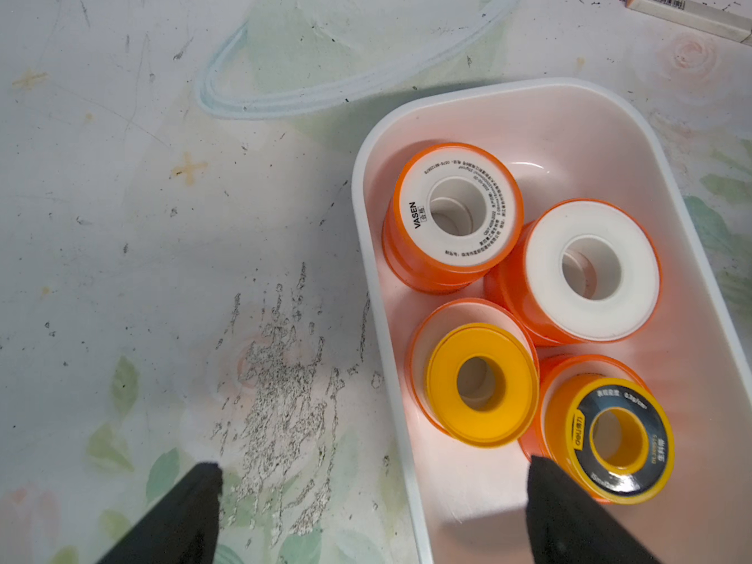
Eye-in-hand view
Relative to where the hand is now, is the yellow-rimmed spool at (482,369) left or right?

Right

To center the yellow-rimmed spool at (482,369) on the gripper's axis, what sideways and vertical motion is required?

Right 6.1 cm; down 6.0 cm

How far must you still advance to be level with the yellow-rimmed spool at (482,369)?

9.4 cm

